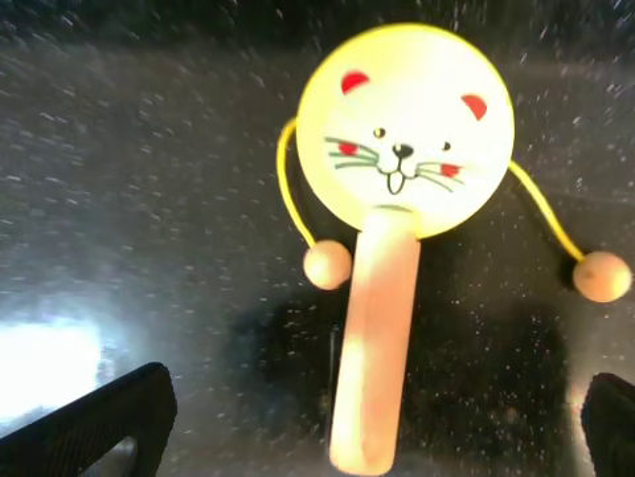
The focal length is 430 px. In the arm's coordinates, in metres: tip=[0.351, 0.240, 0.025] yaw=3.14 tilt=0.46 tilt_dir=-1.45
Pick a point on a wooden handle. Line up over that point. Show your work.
Wooden handle: at (371, 330)
Spot straight below the gripper: (380, 375)
Gap right in the image: about -0.002 m
Gap up in the image: about 0.011 m
Image right, in the arm's axes = (cos(yaw), sin(yaw)) = (cos(3.14), sin(3.14)) = (-1.000, 0.002)
Image up, in the arm's axes = (-sin(yaw), cos(yaw)) = (-0.002, -1.000)
Move = gap right * image right + gap up * image up = -0.002 * (-1.000, 0.002) + 0.011 * (-0.002, -1.000) = (0.002, -0.011) m
New position = tip + move = (0.351, 0.240) + (0.002, -0.011) = (0.353, 0.229) m
Distance to move = sqrt(0.002^2 + (-0.011)^2) = 0.011 m
Lined up to begin with (within 0.02 m)? 0.011 < 0.02, so yes
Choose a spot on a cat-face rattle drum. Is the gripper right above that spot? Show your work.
Cat-face rattle drum: at (405, 143)
Spot straight below the gripper: (380, 375)
Gap right in the image: about 0.004 m
Gap up in the image: about 0.053 m
Image right, in the arm's axes = (cos(yaw), sin(yaw)) = (cos(3.14), sin(3.14)) = (-1.000, 0.002)
Image up, in the arm's axes = (-sin(yaw), cos(yaw)) = (-0.002, -1.000)
Move = gap right * image right + gap up * image up = 0.004 * (-1.000, 0.002) + 0.053 * (-0.002, -1.000) = (-0.004, -0.053) m
New position = tip + move = (0.351, 0.240) + (-0.004, -0.053) = (0.347, 0.187) m
Distance to move = sqrt((-0.004)^2 + (-0.053)^2) = 0.053 m
Lined up (within 0.02 m)? 0.053 >= 0.02, so no
